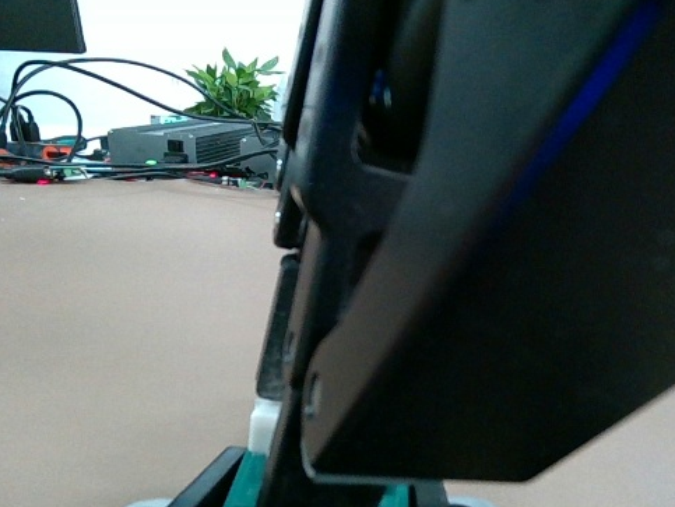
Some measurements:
Which lies at the greater depth: the spot at <146, 136> or the spot at <30, 437>?
Answer: The spot at <146, 136>.
How far is the spot at <56, 183> from me, looking through this camera?
Answer: 64 cm.
What is the distance between the camera and the spot at <242, 165>?
Answer: 67 cm.
Depth reading at the spot at <445, 476>?
Answer: 7 cm.
Compute the norm of the vector from the spot at <146, 136> to the spot at <56, 183>.
Answer: 13 cm.
Depth reading at the spot at <148, 428>?
Answer: 20 cm.
what depth is the spot at <432, 99> at
Answer: 6 cm.
